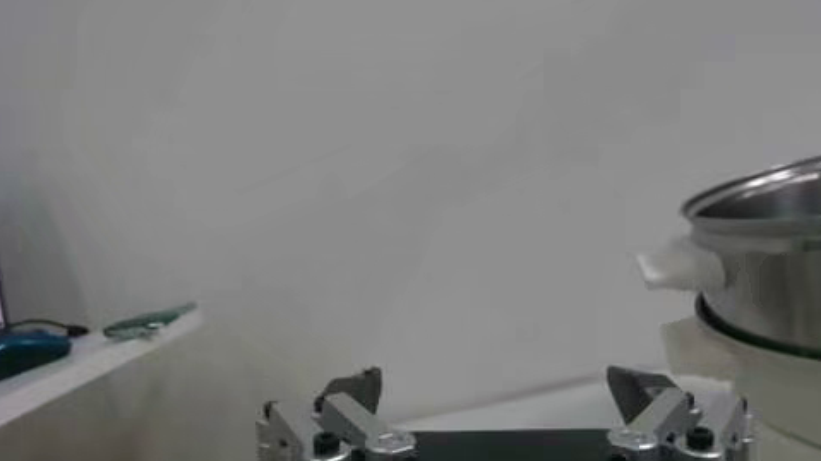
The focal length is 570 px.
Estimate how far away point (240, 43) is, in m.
0.67
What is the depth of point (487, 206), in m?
0.68
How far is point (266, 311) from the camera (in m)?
0.72
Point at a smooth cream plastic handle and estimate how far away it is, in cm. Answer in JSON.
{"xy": [679, 266], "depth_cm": 34.7}
